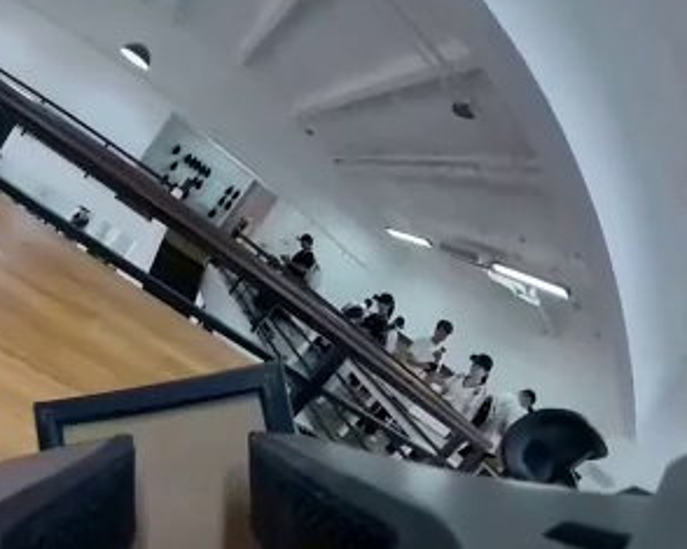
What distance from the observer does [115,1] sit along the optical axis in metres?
3.551

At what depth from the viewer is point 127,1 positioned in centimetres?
361.8

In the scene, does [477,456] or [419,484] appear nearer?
[419,484]

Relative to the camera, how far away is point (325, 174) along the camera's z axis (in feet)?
19.551

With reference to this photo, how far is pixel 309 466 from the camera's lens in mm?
92

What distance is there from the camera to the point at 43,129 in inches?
23.17

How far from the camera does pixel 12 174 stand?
3.661 meters

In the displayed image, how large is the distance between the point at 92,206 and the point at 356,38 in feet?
14.742

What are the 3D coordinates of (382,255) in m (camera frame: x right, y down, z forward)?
(0.665, -0.318, 6.402)

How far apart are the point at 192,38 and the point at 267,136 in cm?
195.4

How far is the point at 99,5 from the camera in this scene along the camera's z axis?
3.484 metres

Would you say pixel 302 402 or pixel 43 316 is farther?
pixel 302 402

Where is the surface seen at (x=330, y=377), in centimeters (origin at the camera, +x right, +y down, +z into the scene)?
(-3.3, 35.4, 123.6)

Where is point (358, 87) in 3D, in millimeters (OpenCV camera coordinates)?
(306, -2253, 4201)

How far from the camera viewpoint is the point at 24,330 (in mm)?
302

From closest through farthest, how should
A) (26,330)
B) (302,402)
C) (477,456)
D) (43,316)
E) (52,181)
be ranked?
(26,330)
(43,316)
(302,402)
(477,456)
(52,181)

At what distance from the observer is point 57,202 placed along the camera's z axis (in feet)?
13.754

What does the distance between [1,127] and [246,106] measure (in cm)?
523.4

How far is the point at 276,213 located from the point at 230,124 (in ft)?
5.423

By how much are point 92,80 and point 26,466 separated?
20.424 ft

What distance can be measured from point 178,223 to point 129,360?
470 millimetres

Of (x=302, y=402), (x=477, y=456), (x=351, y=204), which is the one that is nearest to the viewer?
(x=302, y=402)

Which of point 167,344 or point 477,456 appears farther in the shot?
point 477,456
